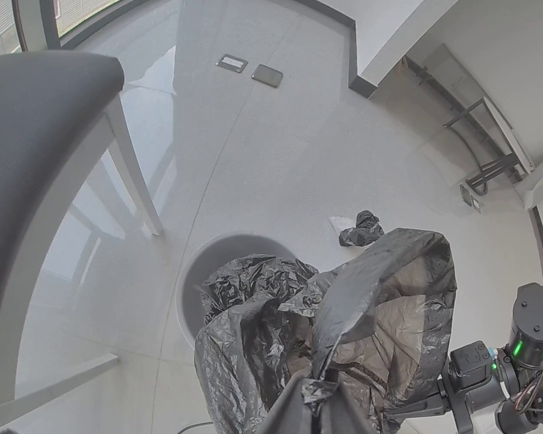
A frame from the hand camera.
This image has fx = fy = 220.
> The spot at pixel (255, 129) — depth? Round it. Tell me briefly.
Roughly 32 inches from the viewpoint.
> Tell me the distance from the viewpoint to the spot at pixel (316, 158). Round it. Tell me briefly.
About 34 inches.
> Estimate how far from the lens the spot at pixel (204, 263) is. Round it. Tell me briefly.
It's about 15 inches away.
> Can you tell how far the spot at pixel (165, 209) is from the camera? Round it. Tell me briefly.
Depth: 24 inches.
